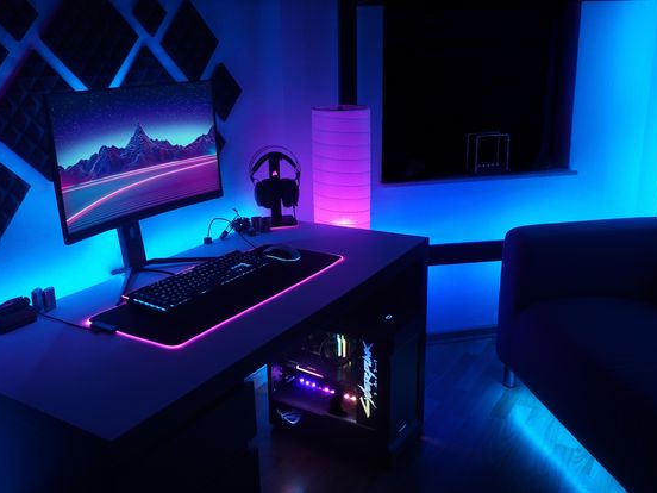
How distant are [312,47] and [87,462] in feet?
6.70

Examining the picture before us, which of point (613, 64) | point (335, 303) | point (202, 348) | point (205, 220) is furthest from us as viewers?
point (613, 64)

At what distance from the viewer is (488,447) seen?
2276 millimetres

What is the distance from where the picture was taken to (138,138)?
1781mm

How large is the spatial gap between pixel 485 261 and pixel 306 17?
56.6 inches

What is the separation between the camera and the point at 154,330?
4.72 feet

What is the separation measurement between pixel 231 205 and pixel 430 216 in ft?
3.31

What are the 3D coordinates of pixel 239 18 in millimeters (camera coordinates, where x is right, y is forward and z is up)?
(-359, 2448, 921)

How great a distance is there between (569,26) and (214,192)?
1.91 m

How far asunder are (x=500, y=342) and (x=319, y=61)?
142 centimetres

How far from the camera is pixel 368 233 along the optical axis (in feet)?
7.44

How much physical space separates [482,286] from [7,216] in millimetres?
2269

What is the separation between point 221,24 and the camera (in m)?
2.37

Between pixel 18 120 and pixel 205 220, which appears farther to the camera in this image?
pixel 205 220

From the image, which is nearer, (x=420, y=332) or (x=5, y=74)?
(x=5, y=74)

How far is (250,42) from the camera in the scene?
251cm

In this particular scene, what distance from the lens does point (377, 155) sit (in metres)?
2.89

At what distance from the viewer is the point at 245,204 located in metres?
2.61

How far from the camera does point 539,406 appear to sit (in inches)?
99.7

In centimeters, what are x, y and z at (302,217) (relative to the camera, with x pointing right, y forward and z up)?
(-12, 284, 14)

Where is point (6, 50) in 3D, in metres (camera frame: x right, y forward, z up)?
(-0.89, 1.64, 0.54)

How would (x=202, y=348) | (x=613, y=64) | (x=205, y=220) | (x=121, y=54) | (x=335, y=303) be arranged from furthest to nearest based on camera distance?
(x=613, y=64) → (x=205, y=220) → (x=121, y=54) → (x=335, y=303) → (x=202, y=348)

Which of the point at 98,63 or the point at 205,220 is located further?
the point at 205,220
